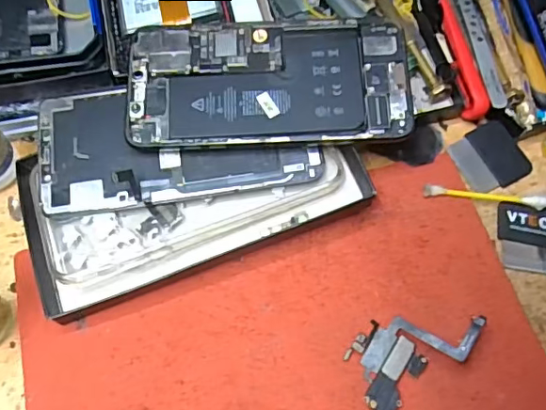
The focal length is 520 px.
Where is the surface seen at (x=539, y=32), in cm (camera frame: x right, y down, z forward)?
(16.2, -10.5, 31.8)

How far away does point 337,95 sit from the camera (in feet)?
0.938

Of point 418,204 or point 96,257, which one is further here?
point 418,204

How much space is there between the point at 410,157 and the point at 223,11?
142mm

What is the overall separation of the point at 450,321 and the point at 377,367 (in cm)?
4.7

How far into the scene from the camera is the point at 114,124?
29.2 cm

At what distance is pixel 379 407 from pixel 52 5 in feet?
0.939

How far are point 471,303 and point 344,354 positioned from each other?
74 millimetres

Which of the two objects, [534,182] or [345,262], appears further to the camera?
[534,182]

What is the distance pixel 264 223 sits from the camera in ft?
0.927

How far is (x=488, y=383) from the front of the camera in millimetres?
261

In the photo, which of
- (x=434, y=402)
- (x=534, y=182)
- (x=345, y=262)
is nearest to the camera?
(x=434, y=402)

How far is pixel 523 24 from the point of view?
1.083 feet

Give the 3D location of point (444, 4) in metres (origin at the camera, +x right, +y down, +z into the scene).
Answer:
(0.109, -0.127, 0.332)

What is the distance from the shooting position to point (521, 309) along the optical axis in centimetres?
28.1

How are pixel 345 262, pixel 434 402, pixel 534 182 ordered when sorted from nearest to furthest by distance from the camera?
pixel 434 402
pixel 345 262
pixel 534 182

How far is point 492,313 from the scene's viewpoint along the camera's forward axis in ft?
0.903

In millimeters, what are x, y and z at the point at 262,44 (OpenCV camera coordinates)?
(-6, -91, 297)

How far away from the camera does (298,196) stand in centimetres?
28.6

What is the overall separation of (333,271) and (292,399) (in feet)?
0.227

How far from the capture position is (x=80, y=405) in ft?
0.821

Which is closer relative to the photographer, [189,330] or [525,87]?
[189,330]

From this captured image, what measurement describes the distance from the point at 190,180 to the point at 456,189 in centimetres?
15.2
